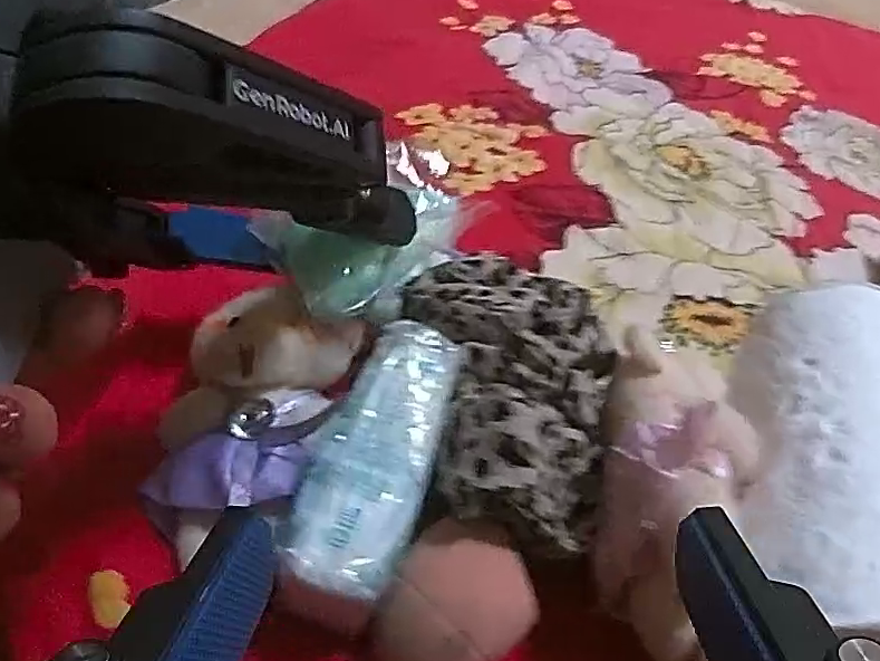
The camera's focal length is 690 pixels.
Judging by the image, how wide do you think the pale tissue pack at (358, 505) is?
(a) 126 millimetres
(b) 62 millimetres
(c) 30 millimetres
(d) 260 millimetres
c
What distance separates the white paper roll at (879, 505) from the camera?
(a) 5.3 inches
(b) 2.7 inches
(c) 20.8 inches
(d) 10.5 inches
a
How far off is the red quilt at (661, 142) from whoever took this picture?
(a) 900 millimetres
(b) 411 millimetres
b
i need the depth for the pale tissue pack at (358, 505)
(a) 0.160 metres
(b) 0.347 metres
a
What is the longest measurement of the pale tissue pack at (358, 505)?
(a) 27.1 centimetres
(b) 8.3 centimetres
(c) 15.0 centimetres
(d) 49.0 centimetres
b
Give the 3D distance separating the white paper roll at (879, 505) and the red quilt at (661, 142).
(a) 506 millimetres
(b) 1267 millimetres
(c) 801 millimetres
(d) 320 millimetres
d
